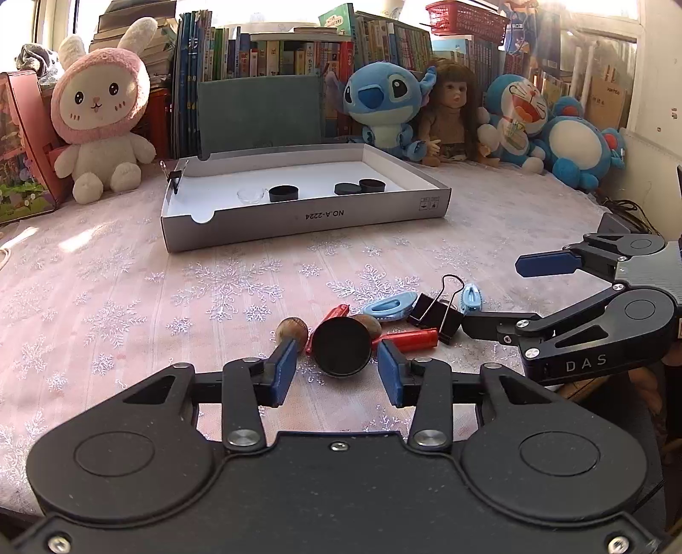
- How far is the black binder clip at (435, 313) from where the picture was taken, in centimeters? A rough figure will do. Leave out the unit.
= 20
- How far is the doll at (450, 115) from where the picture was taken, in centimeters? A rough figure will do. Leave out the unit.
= 57
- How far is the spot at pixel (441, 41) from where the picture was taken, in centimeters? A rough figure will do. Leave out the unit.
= 64
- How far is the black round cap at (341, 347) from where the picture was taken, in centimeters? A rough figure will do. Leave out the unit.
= 17
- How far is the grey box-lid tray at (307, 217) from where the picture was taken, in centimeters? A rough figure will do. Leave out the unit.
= 29
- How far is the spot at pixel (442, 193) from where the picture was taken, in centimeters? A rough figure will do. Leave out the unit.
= 33
